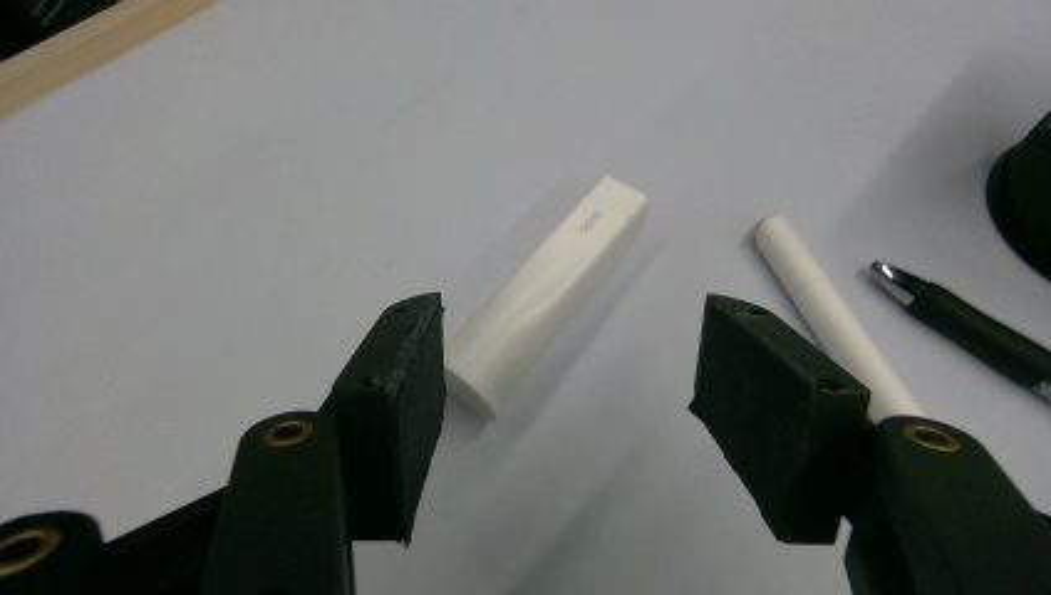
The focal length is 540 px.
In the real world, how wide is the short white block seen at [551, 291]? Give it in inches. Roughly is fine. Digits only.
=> 1
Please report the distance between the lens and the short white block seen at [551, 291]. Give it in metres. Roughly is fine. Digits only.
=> 0.17
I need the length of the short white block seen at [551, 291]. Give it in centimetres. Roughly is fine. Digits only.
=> 9
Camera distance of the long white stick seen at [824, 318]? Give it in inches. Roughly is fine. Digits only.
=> 7
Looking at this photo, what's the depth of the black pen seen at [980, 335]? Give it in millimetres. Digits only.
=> 161
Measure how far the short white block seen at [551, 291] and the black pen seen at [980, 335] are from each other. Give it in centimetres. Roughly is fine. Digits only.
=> 13
